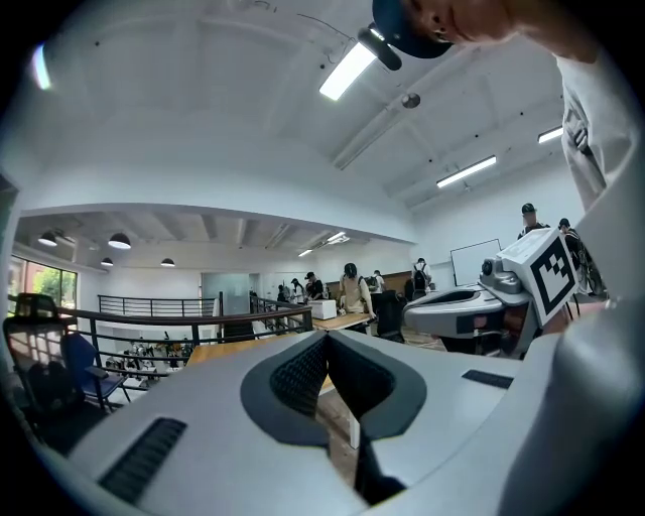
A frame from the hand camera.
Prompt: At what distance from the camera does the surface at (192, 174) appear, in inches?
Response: Around 51.7 in

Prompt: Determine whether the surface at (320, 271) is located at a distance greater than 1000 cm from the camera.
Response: No

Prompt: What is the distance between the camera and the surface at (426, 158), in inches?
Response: Around 96.1 in

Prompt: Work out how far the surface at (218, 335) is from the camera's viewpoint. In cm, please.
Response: Around 402.3 cm

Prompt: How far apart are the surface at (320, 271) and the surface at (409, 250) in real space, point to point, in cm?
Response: Around 341.1 cm

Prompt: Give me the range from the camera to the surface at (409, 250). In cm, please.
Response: Around 417.7 cm

